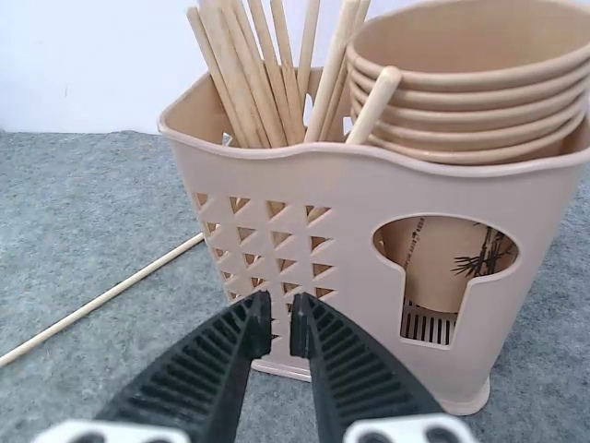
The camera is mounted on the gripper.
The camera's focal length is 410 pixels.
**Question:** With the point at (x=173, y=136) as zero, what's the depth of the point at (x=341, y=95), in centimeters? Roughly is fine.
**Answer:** 3

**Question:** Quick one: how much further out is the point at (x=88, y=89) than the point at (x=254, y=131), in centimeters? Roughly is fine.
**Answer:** 29

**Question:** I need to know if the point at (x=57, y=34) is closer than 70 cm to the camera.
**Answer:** yes

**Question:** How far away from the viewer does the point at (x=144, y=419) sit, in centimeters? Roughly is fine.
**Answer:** 8

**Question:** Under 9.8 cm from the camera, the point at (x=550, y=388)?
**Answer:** no

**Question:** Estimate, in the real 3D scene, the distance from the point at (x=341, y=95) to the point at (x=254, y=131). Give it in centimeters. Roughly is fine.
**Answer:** 4

